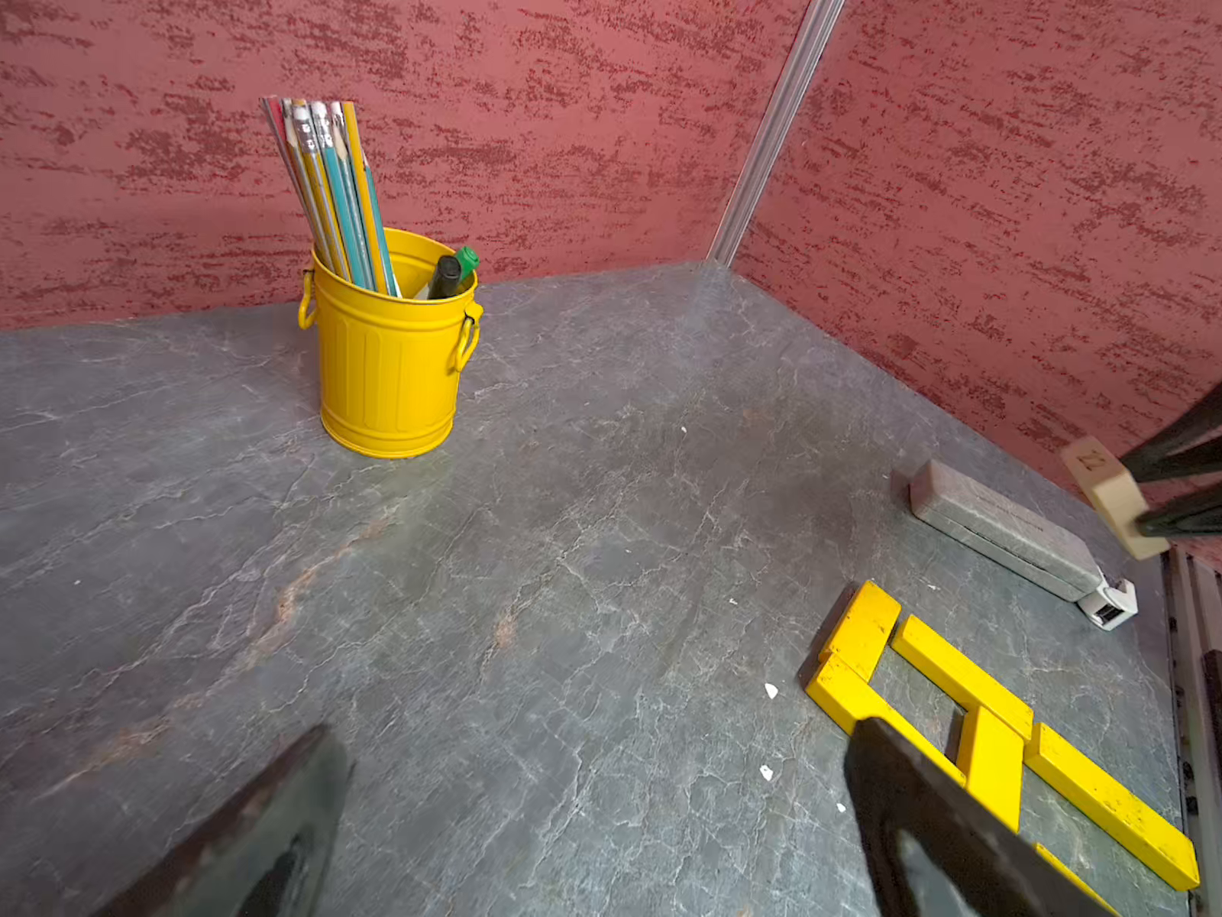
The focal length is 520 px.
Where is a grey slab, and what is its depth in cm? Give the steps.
Position in the image: (1005, 529)
Endpoints: (996, 563), (1026, 508)
Span in the image = sqrt((1026 - 996)^2 + (563 - 508)^2) = 63 px
Actual span: about 6.4 cm
Depth = focal length * actual span / span in the image = 520 * 6.4 / 63 = 52.8 cm
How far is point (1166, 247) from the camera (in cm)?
58.5
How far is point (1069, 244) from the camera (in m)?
0.638
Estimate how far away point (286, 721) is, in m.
0.232
